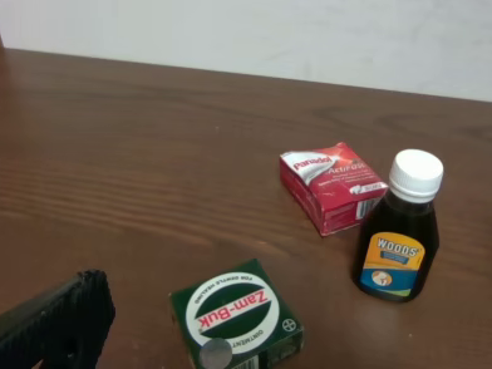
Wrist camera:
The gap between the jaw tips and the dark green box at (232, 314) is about 0.17 meters.
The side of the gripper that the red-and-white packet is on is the right.
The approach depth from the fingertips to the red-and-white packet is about 0.23 meters.
